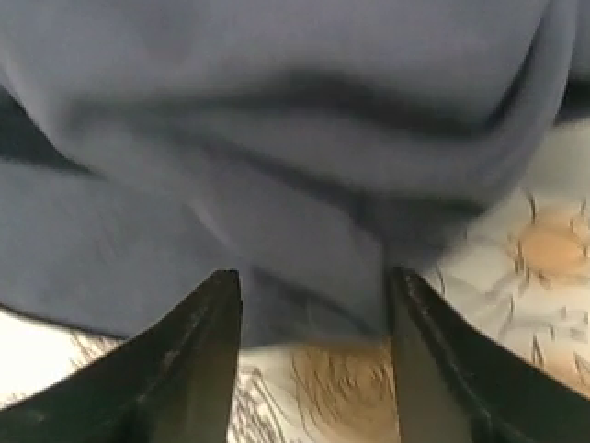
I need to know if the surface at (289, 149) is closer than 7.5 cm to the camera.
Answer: No.
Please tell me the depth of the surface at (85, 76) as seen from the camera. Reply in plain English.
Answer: Looks like 10.5 cm.
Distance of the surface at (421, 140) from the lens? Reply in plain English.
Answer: 10.6 cm, roughly.
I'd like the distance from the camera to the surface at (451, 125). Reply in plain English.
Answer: About 10.3 cm from the camera.
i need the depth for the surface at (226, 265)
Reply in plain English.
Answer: 16.3 cm.
